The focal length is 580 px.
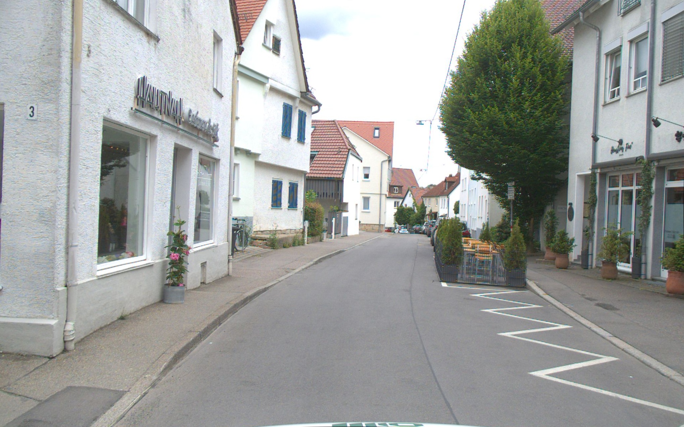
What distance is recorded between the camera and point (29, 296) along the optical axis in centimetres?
517

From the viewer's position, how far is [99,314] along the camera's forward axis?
6.27 m

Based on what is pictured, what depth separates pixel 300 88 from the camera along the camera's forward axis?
23764 millimetres

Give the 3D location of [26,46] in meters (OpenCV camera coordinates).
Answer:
(-3.06, -1.48, 5.48)

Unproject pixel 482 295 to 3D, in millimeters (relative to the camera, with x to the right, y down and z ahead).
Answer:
(2759, 1665, 11778)

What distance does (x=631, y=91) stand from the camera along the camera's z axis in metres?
16.1

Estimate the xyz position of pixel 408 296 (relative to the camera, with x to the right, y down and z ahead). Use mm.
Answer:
(1150, 1565, 10871)

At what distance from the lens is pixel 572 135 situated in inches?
785

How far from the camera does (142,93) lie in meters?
7.19

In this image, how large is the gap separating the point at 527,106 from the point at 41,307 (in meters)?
17.9

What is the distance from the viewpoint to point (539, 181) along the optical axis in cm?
2172

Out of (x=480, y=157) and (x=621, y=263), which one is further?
(x=480, y=157)

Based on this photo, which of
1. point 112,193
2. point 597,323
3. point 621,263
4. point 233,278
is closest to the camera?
point 597,323

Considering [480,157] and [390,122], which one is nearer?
[480,157]

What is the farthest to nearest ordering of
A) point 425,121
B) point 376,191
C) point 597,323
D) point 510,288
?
point 376,191 > point 425,121 > point 510,288 > point 597,323

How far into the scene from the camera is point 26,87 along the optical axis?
5.49 m

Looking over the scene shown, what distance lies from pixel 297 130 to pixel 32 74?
756 inches

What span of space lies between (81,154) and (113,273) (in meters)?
1.53

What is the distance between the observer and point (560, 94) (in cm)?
2160

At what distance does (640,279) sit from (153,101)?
1252 centimetres

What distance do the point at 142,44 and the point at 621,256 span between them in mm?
12520

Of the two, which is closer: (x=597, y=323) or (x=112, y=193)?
(x=597, y=323)

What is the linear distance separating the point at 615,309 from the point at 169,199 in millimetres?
7743
